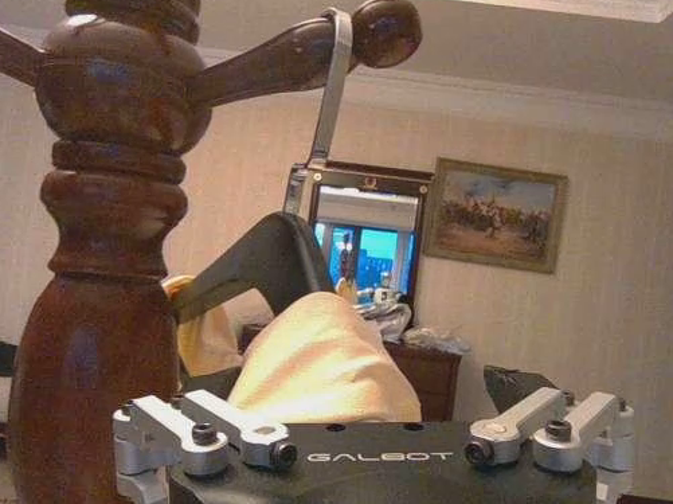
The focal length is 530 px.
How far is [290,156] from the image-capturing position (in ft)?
10.99

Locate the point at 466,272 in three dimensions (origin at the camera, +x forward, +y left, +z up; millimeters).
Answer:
(3336, -819, -127)

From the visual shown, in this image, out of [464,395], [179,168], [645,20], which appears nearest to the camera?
[179,168]

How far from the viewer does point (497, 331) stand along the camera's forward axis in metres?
3.32

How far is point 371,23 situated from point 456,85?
11.047 feet

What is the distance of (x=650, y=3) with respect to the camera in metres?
2.33

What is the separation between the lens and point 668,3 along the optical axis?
2.25 metres

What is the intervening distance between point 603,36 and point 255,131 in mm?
2012

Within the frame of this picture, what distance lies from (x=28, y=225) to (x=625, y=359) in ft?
12.81

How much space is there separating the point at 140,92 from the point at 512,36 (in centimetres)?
282.3

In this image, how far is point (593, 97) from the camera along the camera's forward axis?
332.0 cm

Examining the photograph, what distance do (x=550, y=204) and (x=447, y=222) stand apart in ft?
2.14

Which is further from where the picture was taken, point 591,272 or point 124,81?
point 591,272

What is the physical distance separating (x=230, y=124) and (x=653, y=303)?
2904 mm

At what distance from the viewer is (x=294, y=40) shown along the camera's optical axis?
0.24 metres

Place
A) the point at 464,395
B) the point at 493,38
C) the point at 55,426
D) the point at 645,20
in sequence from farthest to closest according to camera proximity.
the point at 464,395 → the point at 493,38 → the point at 645,20 → the point at 55,426

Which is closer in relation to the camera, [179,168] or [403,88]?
[179,168]

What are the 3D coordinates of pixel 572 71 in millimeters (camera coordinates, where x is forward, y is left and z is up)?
(3021, -1352, 1030)

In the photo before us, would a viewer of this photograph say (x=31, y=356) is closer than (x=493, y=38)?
Yes

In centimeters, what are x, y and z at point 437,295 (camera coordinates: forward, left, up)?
(333.7, -63.3, -27.1)

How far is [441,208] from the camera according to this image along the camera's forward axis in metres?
3.35

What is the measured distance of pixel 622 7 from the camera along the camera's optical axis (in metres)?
2.34

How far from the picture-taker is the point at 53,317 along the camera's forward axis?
251 millimetres
